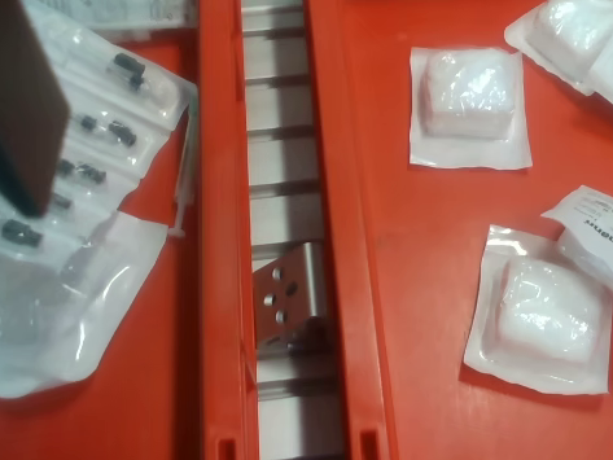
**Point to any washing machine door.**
I can't see the washing machine door here.

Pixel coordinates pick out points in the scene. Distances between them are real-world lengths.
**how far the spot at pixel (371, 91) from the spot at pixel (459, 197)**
0.092 meters

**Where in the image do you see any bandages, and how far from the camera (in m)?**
(471, 100), 0.452 meters

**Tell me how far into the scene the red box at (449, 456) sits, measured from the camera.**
0.382 meters

